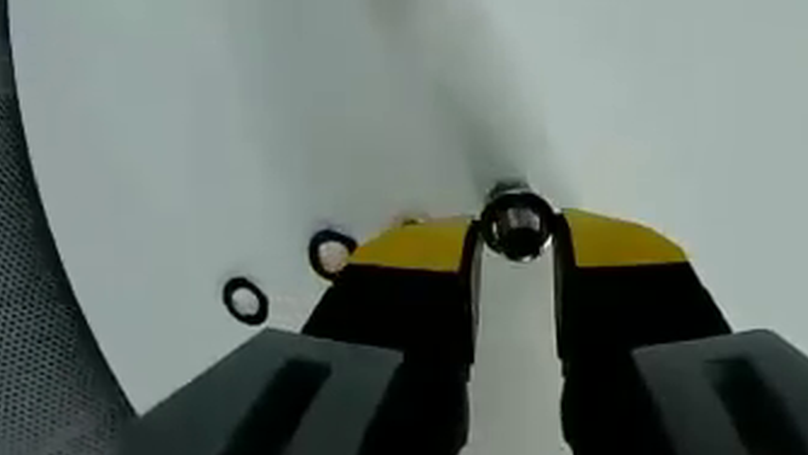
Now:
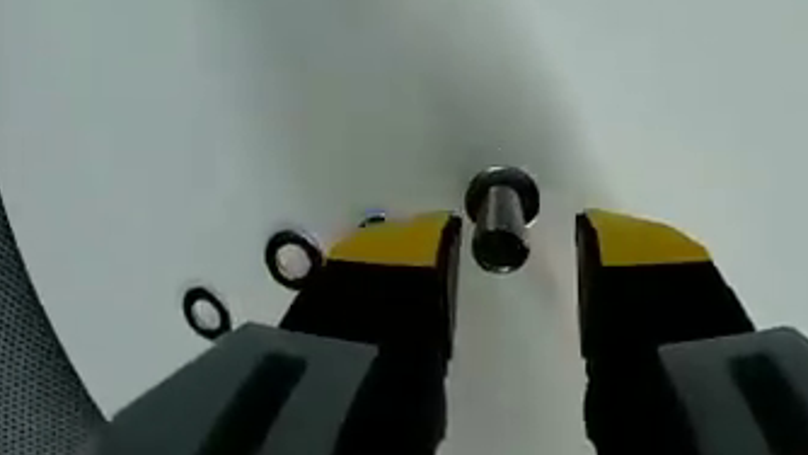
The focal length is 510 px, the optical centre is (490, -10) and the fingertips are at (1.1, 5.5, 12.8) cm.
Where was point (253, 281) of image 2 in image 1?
[294, 273]
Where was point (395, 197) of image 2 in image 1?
[433, 200]
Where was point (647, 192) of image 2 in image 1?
[643, 208]
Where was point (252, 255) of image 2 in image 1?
[294, 250]
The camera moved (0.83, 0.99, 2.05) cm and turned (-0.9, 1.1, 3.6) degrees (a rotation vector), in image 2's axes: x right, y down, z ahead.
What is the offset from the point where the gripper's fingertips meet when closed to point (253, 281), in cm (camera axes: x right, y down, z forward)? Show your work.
Match in image 1: (294, 273)
Lens distortion: too large to triangulate
Depth ≈ 13.3 cm
Right of the camera ≈ -7.7 cm
Down from the camera ≈ 9.5 cm
Offset = (right, down, depth) - fingertips = (-7.7, 9.5, 13.3) - (1.1, 5.5, 12.8) = (-8.8, 4.0, 0.5) cm
Between the fingers? no
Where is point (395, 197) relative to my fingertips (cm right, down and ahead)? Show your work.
Match in image 1: (433, 200)
Lens distortion: too large to triangulate
Depth ≈ 14.2 cm
Right of the camera ≈ -2.8 cm
Down from the camera ≈ 6.2 cm
Offset = (right, down, depth) - fingertips = (-2.8, 6.2, 14.2) - (1.1, 5.5, 12.8) = (-3.9, 0.7, 1.4) cm
Between the fingers? maybe
